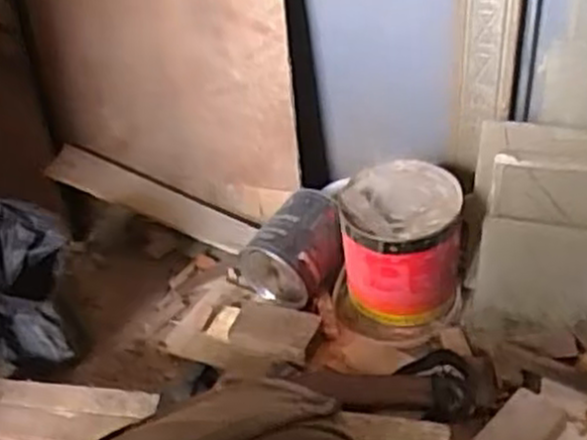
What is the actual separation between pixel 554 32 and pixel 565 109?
0.096 m

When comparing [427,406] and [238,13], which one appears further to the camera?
[238,13]

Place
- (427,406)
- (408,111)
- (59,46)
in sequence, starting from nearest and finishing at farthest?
(427,406)
(59,46)
(408,111)

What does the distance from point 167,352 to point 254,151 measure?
30.3 cm

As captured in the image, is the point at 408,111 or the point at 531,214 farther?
the point at 408,111

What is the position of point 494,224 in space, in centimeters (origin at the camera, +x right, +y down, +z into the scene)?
(24.7, 0.5, 95.4)

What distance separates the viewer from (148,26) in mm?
1067

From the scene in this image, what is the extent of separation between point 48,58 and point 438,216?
0.618 metres

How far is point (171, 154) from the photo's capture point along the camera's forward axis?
1.149m

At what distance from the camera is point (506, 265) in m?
0.952

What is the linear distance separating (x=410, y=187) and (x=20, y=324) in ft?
1.593

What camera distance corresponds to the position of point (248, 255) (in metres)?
1.049

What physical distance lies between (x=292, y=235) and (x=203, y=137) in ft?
0.705

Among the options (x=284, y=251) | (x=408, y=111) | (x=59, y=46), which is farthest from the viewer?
(x=408, y=111)

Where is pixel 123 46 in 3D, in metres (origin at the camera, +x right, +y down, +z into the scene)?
(-0.236, -0.241, 1.094)

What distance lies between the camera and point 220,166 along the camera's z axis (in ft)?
3.706

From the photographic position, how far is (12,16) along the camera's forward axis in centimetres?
108.1

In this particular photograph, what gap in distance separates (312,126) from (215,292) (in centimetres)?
45.2

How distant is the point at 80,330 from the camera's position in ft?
3.271

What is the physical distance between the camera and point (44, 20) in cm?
112.0

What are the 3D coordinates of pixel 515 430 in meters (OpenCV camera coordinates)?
(0.245, 0.233, 0.857)

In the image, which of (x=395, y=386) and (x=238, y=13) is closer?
(x=395, y=386)

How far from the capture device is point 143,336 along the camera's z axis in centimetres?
103.8
